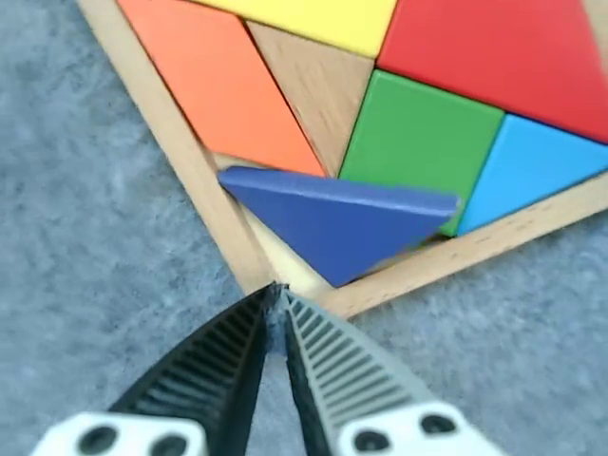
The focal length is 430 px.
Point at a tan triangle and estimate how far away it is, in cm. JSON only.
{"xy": [321, 78], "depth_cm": 11.1}
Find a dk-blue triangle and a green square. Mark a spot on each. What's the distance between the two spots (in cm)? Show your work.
Dk-blue triangle: at (345, 225), depth ≈ 11.5 cm
Green square: at (425, 137), depth ≈ 11.1 cm
Difference across the image ≈ 3.1 cm
Depth difference = 11.5 − 11.1 = 0.4 cm
Total distance = √(difference across the image² + depth difference²) = √(3.1² + 0.4²) = 3.1 cm
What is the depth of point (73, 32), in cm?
12.4
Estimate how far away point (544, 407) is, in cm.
13.6
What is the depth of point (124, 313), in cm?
14.4
